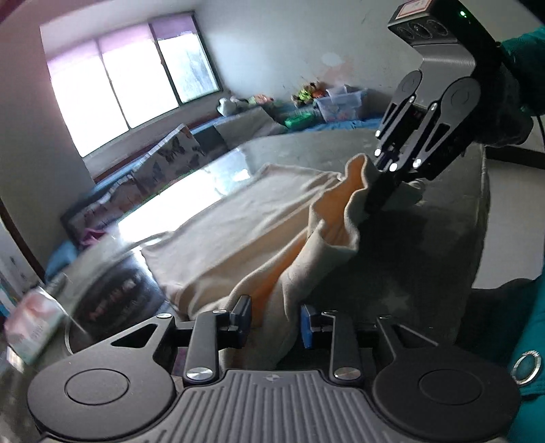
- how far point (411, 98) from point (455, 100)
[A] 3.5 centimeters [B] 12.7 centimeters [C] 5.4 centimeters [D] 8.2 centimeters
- [C] 5.4 centimeters
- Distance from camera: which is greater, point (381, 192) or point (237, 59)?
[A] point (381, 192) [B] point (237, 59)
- [B] point (237, 59)
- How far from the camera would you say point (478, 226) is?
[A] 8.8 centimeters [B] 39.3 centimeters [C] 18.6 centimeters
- [C] 18.6 centimeters
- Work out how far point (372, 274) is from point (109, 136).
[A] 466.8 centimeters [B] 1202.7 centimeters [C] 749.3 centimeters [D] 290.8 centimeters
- [D] 290.8 centimeters
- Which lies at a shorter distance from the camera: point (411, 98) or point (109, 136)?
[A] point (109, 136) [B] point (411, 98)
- [B] point (411, 98)
